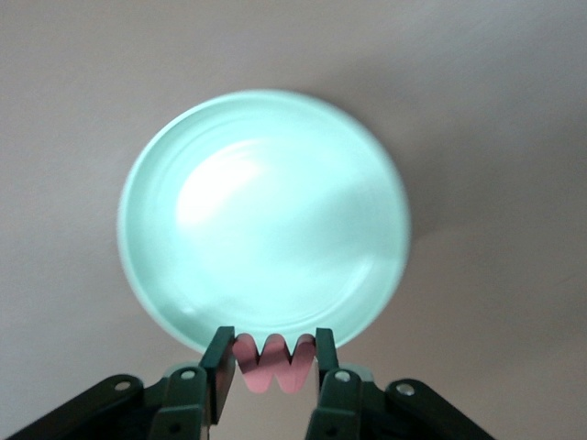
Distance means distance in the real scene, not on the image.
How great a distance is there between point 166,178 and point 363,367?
8.79 inches

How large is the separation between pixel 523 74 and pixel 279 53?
0.17 m

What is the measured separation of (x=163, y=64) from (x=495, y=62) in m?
0.23

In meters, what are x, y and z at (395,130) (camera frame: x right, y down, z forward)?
(0.071, -0.067, 0.254)

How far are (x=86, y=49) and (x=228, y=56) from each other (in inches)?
3.80

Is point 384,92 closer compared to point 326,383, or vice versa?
point 326,383

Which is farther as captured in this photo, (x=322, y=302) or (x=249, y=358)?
(x=322, y=302)

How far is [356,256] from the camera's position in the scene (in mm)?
268

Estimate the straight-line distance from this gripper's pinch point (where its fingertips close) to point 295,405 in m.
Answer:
0.18

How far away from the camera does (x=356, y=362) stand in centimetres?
30.4

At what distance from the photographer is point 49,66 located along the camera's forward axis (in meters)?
0.24

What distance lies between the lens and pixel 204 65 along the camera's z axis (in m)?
0.24

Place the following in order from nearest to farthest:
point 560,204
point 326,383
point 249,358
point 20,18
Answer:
point 326,383, point 249,358, point 20,18, point 560,204

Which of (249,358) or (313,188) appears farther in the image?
(313,188)

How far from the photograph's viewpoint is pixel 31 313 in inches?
11.45

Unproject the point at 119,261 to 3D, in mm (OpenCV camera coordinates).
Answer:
(-139, 30, 279)

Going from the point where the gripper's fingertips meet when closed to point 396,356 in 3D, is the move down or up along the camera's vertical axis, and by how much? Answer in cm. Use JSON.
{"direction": "down", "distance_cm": 5.1}

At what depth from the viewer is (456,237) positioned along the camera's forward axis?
0.28 metres

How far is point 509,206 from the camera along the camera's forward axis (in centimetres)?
26.9

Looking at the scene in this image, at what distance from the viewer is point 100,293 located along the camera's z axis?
287 millimetres

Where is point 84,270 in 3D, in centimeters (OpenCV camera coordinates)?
(-16.9, 3.7, 28.1)

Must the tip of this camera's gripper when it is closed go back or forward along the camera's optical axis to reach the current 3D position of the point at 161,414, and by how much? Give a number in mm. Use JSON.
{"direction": "back", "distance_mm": 70}

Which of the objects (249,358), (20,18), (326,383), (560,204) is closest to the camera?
(326,383)

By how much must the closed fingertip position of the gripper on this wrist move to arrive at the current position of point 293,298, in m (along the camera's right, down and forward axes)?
(0.008, -0.004, 0.115)

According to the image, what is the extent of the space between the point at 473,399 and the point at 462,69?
27.7cm

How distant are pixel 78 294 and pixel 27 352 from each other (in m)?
0.07

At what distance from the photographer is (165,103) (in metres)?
0.25
